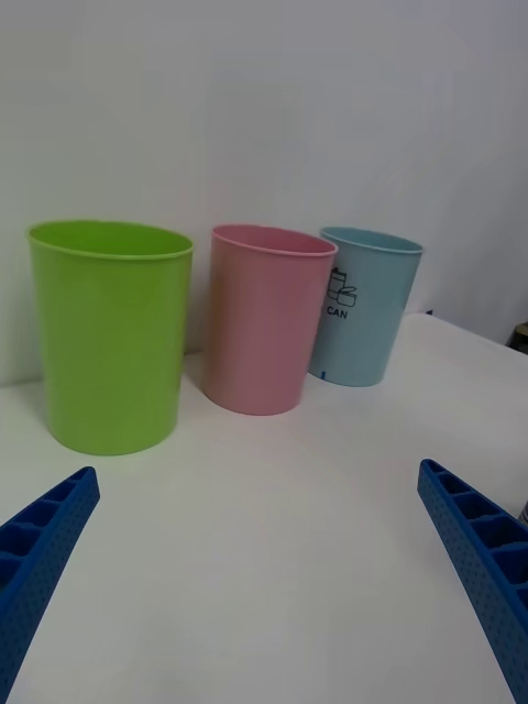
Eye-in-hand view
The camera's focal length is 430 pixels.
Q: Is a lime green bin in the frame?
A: yes
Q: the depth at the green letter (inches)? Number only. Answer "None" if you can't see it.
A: None
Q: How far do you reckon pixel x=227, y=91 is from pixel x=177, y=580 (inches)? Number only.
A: 21.4
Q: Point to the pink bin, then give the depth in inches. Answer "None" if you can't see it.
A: x=267, y=318, 19.4 in
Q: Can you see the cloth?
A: no
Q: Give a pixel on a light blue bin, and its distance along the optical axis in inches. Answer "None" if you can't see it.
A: x=362, y=309, 23.7 in
